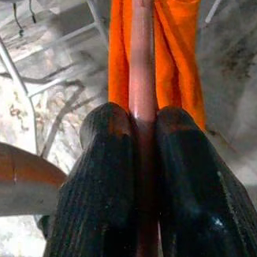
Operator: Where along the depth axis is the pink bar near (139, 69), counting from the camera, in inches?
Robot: approximately 3.9in
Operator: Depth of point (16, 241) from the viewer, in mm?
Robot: approximately 913mm
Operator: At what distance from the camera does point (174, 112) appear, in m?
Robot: approximately 0.090m
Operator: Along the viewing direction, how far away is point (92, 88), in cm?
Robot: approximately 115.3cm
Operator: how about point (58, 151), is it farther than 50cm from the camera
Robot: yep
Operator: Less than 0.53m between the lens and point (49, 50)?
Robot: nope
